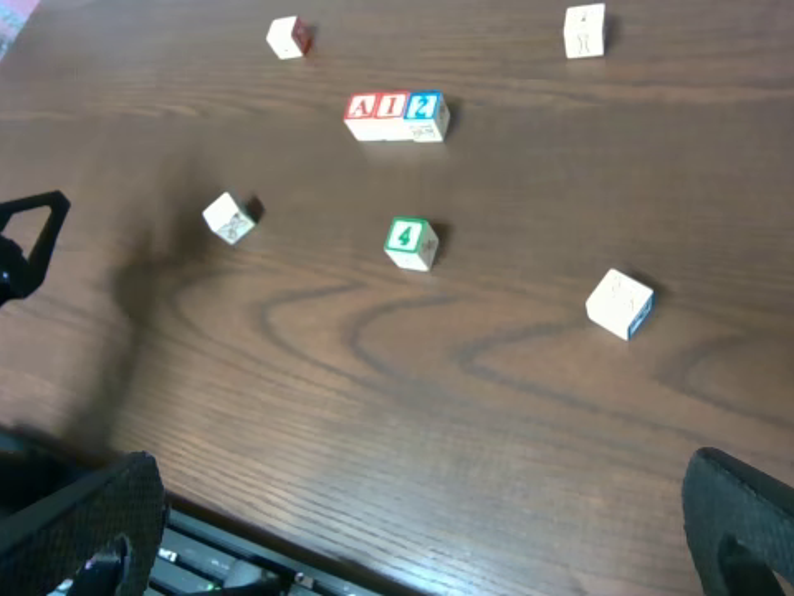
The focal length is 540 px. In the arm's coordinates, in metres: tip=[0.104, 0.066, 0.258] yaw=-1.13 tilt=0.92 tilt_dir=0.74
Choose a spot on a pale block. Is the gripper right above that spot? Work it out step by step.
Pale block: pixel (230, 222)
Going straight down, the gripper lands at: (573, 530)
Offset right in the picture: about -0.275 m
Offset up in the picture: about 0.260 m
Picture right, in the arm's axes = (cos(yaw), sin(yaw)) = (cos(-1.13), sin(-1.13)) = (0.427, -0.904)
Picture up, in the arm's axes = (-sin(yaw), cos(yaw)) = (0.904, 0.427)
Move = offset right * picture right + offset up * picture up = -0.275 * (0.427, -0.904) + 0.260 * (0.904, 0.427) = (0.118, 0.360) m
Goal = tip + move = (0.104, 0.066) + (0.118, 0.360) = (0.222, 0.426) m
Length of the move = sqrt(0.118^2 + 0.360^2) = 0.379 m
Lined up (within 0.02 m)? 0.379 >= 0.02, so no
